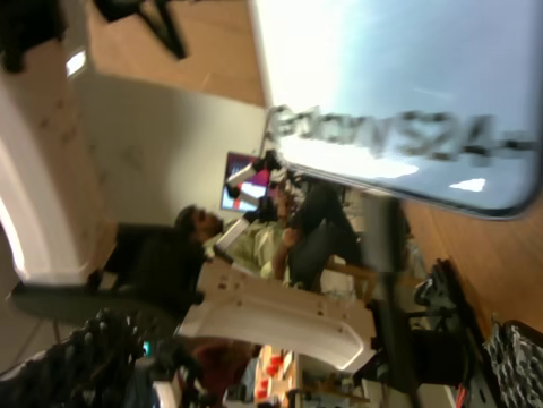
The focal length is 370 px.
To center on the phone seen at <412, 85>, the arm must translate right.
